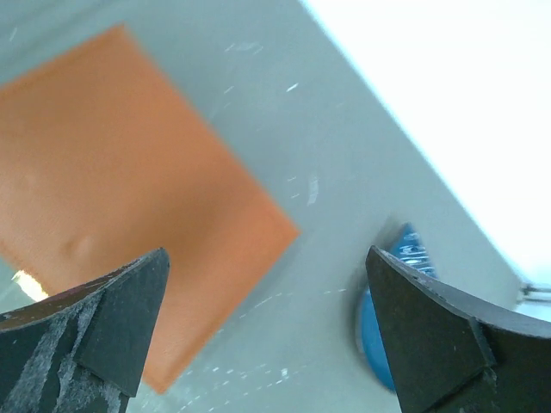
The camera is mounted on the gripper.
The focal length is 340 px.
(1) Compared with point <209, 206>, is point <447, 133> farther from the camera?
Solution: Yes
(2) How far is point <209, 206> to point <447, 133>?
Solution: 431 mm
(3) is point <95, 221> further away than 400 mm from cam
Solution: No
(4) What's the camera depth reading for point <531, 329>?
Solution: 68 mm
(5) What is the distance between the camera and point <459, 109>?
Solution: 492 mm
